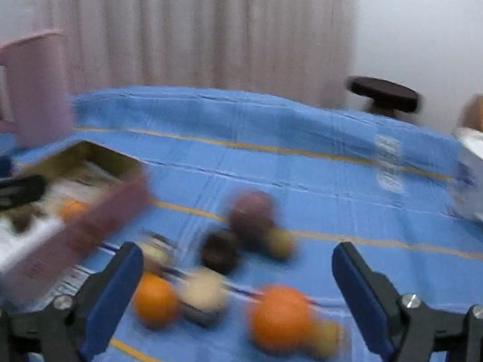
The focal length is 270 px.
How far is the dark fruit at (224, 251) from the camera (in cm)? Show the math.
Actual size ≈ 3.4 cm
Edges: (202, 240), (239, 259)
Apparent size = sqrt((239 - 202)^2 + (259 - 240)^2) = 42 px
Distance from the camera = focal length * actual size / apparent size = 270 * 3.4 / 42 = 21.9 cm
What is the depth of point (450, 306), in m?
0.162
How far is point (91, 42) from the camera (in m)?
0.904
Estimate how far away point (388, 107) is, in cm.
177.4
